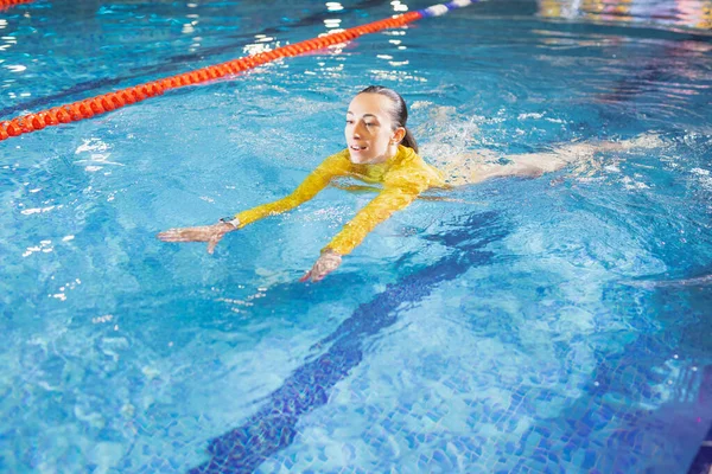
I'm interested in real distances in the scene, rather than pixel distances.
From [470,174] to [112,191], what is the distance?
215cm

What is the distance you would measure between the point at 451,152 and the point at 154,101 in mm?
2753

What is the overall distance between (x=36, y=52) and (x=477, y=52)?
15.8 feet

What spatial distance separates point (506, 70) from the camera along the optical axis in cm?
616

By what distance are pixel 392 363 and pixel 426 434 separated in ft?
1.21

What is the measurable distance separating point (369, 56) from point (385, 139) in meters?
4.14

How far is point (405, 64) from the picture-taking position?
6449 mm

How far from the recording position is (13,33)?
7.46 metres

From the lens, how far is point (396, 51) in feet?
23.1

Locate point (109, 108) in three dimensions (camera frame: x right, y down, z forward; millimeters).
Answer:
(-2078, -1086, 5242)

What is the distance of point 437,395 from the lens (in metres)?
2.27

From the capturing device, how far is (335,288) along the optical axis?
2840 mm

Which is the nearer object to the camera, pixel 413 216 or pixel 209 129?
pixel 413 216

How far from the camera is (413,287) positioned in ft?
9.42

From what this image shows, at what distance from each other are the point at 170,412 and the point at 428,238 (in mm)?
1601

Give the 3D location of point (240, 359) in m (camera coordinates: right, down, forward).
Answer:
(-0.45, 0.48, 2.43)

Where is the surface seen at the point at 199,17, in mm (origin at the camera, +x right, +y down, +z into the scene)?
(-2200, -3103, 8758)

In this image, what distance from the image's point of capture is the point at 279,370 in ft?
7.80

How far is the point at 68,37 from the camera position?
7.42m

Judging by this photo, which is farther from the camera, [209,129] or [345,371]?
[209,129]

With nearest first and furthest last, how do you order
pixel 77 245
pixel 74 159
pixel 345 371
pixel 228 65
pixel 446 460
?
pixel 446 460
pixel 345 371
pixel 77 245
pixel 74 159
pixel 228 65

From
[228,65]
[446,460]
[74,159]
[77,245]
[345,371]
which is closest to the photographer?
[446,460]

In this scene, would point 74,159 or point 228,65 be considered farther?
point 228,65
